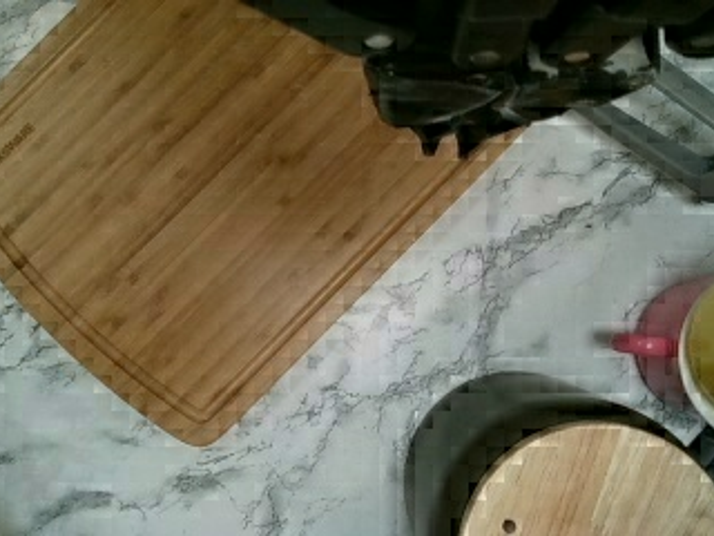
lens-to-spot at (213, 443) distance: 49.9 cm
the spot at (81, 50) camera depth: 49.6 cm
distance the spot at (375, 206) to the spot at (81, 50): 24.4 cm
